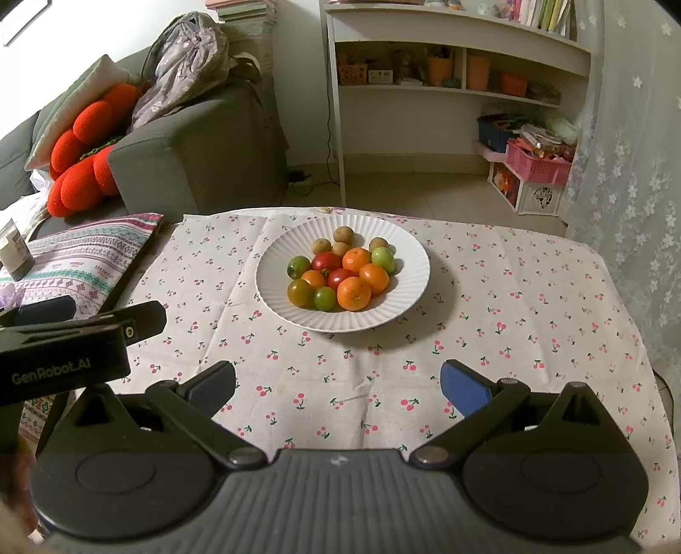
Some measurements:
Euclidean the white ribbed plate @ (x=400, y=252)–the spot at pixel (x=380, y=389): 18.4 centimeters
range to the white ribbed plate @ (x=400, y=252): 40.7 centimeters
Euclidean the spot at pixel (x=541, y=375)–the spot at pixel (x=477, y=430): 30.4 centimeters
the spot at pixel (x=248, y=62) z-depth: 68.9 centimeters
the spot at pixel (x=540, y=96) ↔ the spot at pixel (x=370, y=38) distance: 78.6 centimeters
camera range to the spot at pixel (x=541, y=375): 28.8 centimeters
